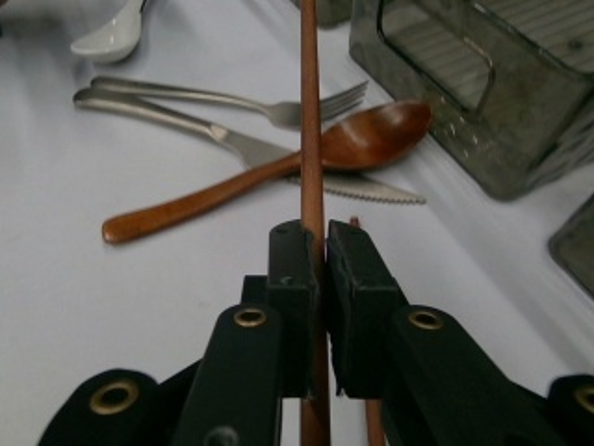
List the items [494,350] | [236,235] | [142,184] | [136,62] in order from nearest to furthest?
[494,350], [236,235], [142,184], [136,62]

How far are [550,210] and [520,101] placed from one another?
6.4cm

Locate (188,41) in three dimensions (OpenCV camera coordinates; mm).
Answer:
(-81, -135, 297)

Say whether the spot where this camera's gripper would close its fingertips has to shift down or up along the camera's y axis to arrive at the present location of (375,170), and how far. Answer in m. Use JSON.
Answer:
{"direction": "up", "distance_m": 0.035}

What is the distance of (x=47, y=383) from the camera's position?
0.548ft

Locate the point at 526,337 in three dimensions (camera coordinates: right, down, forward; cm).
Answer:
(9.4, 4.7, 17.1)

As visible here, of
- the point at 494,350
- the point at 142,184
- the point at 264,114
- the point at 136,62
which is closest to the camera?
the point at 494,350

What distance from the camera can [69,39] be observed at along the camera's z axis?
12.08 inches

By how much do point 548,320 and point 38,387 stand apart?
0.22 m

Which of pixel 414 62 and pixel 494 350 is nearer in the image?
pixel 494 350

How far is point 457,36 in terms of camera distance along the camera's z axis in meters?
0.18

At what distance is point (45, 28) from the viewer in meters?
0.32

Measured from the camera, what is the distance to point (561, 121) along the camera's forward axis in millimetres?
166

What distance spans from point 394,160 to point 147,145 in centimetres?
14.6

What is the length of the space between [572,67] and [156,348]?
195 mm

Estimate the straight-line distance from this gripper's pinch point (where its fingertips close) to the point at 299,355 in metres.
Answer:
0.04

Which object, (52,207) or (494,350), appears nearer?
(494,350)

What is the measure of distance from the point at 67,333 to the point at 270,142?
145 millimetres

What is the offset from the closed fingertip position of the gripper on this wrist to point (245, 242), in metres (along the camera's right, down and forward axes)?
(-0.028, 0.003, 0.089)

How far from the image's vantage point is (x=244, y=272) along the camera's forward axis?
0.19 metres

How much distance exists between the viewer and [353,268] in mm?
80

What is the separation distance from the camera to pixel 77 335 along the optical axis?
17.8 cm

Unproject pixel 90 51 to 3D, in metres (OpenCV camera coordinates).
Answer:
(-0.141, -0.117, 0.265)

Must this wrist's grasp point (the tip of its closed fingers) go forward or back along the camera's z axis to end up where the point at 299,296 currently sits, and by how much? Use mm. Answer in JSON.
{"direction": "back", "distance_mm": 38}

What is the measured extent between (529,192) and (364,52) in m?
0.13

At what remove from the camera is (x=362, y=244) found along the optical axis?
90 millimetres

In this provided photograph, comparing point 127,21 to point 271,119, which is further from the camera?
point 127,21
